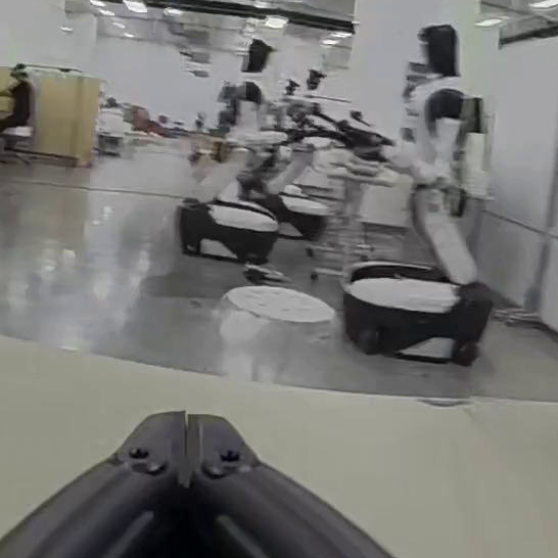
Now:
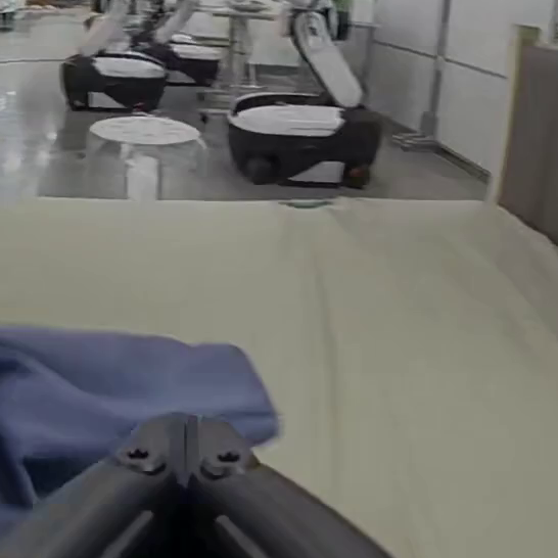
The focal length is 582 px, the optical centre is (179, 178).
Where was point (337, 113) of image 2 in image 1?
[452, 290]
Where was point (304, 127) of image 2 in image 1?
[420, 302]
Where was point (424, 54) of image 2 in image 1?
[534, 229]
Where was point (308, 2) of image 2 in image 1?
[431, 180]
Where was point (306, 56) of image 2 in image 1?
[423, 230]
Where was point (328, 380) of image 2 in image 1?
out of view
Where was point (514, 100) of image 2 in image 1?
out of view
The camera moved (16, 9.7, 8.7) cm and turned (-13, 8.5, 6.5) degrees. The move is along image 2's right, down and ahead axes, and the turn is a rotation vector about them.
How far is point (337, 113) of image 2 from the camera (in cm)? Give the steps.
Same point in image 1: (452, 290)
Lens distortion: too large to triangulate
Depth by eye ~ 259.9 cm
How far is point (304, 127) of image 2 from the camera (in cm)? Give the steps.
Same point in image 1: (420, 302)
Lens distortion: too large to triangulate
Depth by eye ~ 252.4 cm
